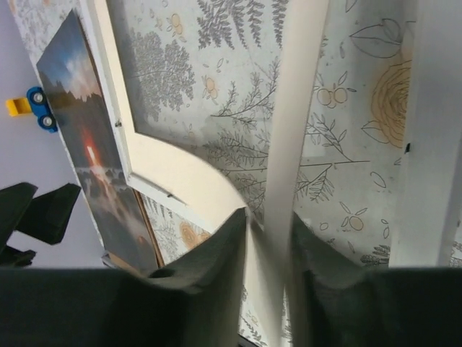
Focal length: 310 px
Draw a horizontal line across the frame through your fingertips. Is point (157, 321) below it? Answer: Yes.
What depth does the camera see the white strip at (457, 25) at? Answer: Seen from the camera, the white strip at (457, 25) lies at a depth of 4.0 inches.
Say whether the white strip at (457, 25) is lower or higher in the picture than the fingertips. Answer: In the picture, the white strip at (457, 25) appears higher than the fingertips.
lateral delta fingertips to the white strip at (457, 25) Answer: The off-center distance of the white strip at (457, 25) from the gripper centerline is 2.5 inches right.
